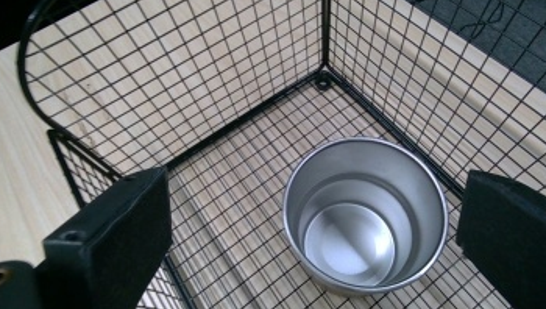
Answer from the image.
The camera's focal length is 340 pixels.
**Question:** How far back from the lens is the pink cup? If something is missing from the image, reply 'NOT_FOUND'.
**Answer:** NOT_FOUND

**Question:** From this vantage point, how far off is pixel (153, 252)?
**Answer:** 81 millimeters

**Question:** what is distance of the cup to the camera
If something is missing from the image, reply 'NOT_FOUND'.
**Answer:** 247 millimeters

